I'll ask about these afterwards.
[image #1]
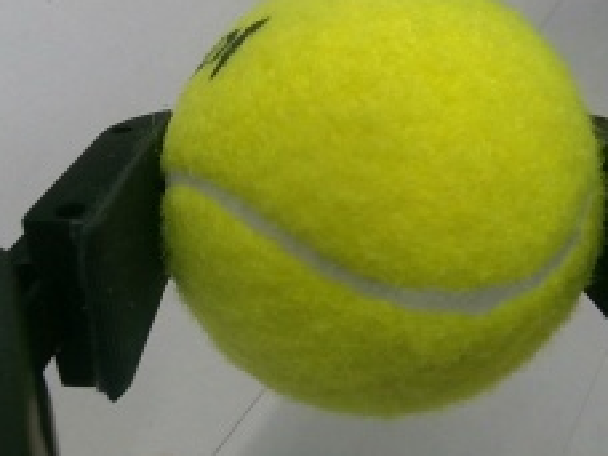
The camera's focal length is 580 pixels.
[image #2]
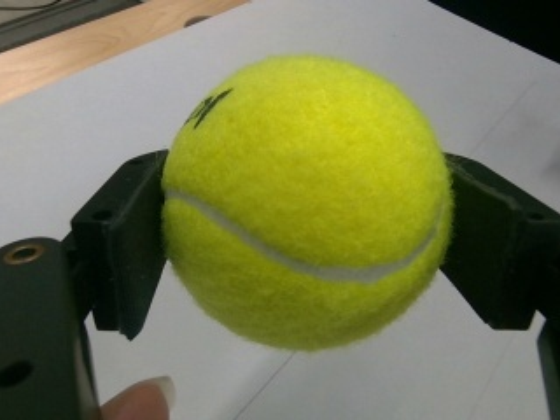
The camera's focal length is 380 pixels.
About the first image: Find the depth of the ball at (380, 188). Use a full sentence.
The camera is separated from the ball at (380, 188) by 73 millimeters.
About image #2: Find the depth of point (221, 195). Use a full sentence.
Seen from the camera, point (221, 195) lies at a depth of 78 millimeters.
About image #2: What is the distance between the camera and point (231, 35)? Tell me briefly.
Along the camera's viewing axis, point (231, 35) is 397 millimeters out.
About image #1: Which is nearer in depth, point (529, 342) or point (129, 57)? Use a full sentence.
Comparing how far point (529, 342) and point (129, 57) are from the camera, the nearer is point (529, 342).
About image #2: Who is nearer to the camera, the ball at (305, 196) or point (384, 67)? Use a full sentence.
The ball at (305, 196) and point (384, 67) differ in depth, and the closer of them is the ball at (305, 196).
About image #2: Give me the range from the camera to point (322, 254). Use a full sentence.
From where the picture was taken, point (322, 254) is about 74 millimeters away.
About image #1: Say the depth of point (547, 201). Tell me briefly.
The z-distance from the camera to point (547, 201) is 76 millimeters.
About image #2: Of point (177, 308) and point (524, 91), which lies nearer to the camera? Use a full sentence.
In the depth comparison of point (177, 308) and point (524, 91), the closer one is point (177, 308).
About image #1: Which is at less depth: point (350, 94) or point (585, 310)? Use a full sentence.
Comparing point (350, 94) and point (585, 310), the smaller distance from the camera belongs to point (350, 94).
